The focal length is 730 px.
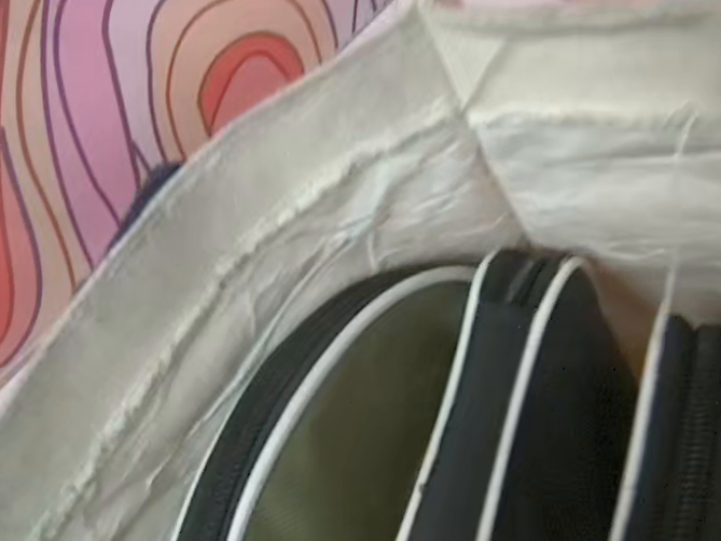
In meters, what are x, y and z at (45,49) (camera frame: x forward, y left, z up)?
(0.459, 0.194, 0.125)

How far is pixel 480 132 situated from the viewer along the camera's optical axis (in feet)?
0.581

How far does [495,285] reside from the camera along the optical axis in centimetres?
18.4

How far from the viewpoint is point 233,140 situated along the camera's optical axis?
0.165 meters

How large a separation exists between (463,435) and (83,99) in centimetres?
41.4

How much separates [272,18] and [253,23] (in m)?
0.016

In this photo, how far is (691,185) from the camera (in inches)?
6.65

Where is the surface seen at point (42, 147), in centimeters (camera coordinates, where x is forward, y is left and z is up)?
(48.3, 20.8, 7.4)

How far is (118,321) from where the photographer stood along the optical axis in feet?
0.537

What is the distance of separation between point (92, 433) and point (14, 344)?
16.02 inches

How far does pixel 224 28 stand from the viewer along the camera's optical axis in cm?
53.8

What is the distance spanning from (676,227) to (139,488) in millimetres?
147

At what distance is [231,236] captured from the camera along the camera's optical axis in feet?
0.566

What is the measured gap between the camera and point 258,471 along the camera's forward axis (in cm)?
16.5

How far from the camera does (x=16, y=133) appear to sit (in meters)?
0.469

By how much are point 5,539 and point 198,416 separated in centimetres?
4.9

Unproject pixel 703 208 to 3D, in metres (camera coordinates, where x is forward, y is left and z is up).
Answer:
(0.173, -0.082, 0.013)

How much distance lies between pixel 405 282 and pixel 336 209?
27mm
